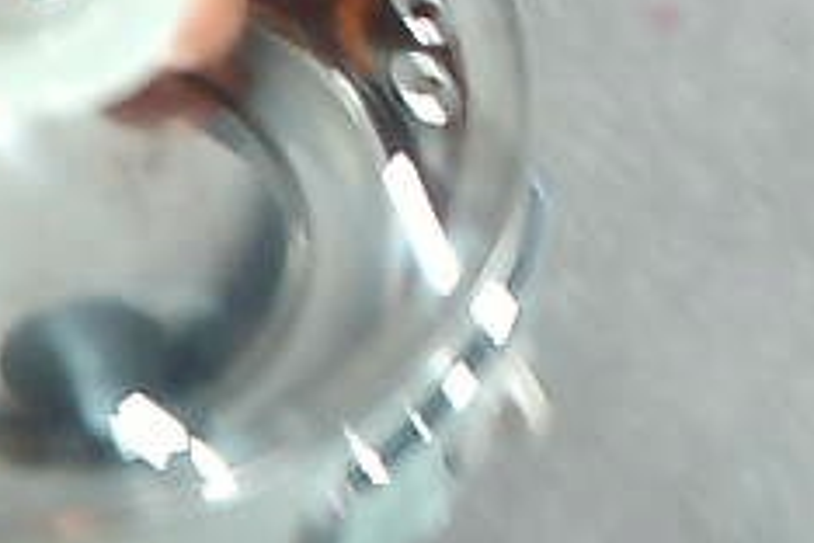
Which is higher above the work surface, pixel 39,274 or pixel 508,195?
pixel 508,195
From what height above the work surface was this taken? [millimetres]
456 mm
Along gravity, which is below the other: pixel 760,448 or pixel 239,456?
pixel 760,448
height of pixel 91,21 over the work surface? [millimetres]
175 mm
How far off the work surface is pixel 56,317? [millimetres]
26 mm
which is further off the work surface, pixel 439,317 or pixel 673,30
pixel 439,317
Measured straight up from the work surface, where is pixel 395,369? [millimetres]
133 mm
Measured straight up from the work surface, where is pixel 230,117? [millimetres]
41 mm
